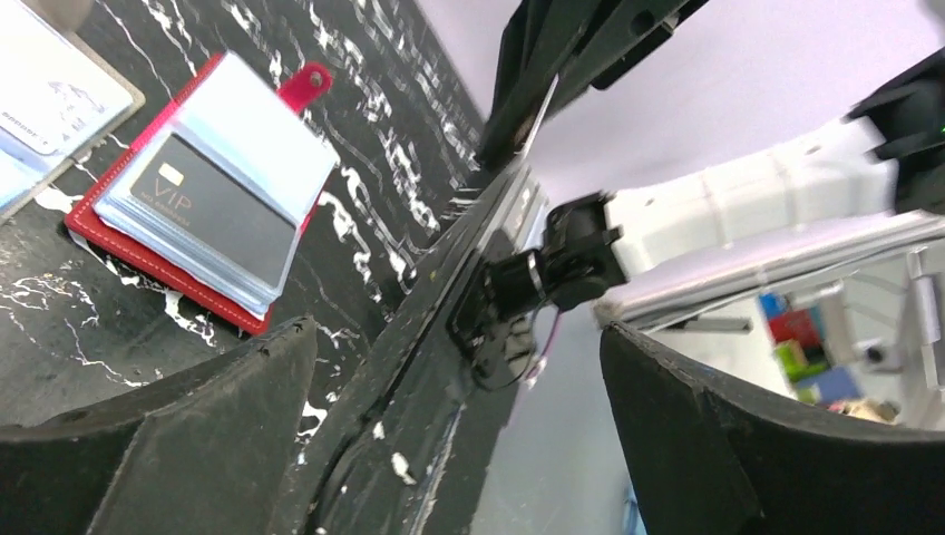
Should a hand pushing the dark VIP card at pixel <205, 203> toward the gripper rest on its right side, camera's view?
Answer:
no
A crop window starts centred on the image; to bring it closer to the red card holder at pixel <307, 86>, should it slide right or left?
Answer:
left
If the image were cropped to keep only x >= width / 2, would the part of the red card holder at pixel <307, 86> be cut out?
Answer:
yes
